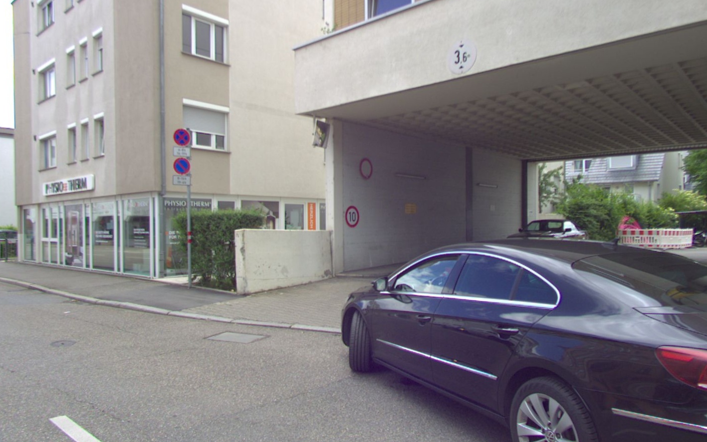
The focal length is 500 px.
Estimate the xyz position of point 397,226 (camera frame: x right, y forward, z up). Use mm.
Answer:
(1304, 14713, -166)

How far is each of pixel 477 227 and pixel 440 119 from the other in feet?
21.0

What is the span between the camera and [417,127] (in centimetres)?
1413

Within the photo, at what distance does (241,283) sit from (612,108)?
9672 mm

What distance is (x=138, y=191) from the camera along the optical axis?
14659 mm

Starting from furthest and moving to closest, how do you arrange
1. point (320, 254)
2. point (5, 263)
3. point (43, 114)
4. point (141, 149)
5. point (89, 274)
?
point (5, 263) > point (43, 114) > point (89, 274) > point (141, 149) > point (320, 254)

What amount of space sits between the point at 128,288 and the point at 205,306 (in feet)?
13.1

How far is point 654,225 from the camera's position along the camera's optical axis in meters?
31.2

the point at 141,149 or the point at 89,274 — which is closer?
the point at 141,149

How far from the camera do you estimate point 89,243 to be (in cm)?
1747

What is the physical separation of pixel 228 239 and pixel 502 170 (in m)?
12.8

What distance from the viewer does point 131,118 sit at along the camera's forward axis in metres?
15.0

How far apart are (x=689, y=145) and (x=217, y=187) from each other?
1655cm

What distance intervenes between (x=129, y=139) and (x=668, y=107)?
577 inches

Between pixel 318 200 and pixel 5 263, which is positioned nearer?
pixel 318 200

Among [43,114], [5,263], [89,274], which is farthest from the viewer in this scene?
[5,263]

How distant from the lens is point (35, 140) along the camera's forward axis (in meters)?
20.8

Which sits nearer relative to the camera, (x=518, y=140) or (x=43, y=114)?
(x=518, y=140)

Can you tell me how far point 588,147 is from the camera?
60.4ft

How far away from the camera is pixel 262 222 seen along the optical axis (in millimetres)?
11557

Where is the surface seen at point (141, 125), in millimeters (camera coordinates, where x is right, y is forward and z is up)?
(-6279, 14611, 2743)

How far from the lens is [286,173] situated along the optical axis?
17.9 metres

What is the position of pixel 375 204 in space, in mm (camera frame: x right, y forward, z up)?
(600, 13892, 433)
